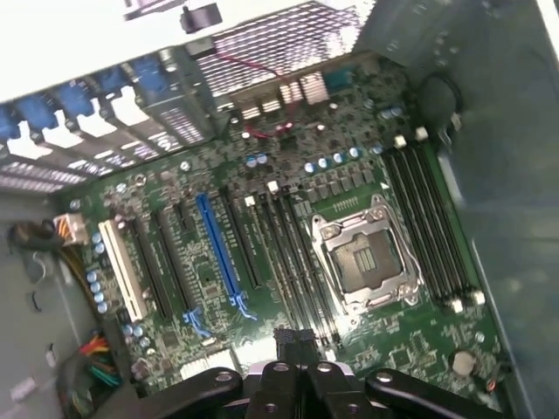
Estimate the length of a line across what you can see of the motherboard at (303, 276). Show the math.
Real size ≈ 30.5 cm
Endpoints: (126, 342), (458, 220)
Apparent size = √((458 − 126)² + (342 − 220)²) = 354 px
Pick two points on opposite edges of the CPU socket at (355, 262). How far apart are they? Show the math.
Real size ≈ 7.3 cm
Endpoints: (328, 275), (404, 241)
Apparent size = √((404 − 328)² + (275 − 241)²) = 83 px
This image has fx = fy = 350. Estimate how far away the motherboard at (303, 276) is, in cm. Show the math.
Distance = focal length × real size / apparent size = 350 × 30.5 / 354 = 30.2 cm
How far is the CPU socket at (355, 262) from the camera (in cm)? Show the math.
Distance = focal length × real size / apparent size = 350 × 7.3 / 83 = 30.8 cm
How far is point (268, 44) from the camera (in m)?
0.211
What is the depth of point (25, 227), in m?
0.238
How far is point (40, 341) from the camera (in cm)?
23.0
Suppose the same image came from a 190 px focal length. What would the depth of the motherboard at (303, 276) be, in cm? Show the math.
Distance = focal length × real size / apparent size = 190 × 30.5 / 354 = 16.4 cm
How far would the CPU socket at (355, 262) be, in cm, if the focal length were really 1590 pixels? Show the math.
Distance = focal length × real size / apparent size = 1590 × 7.3 / 83 = 139.8 cm
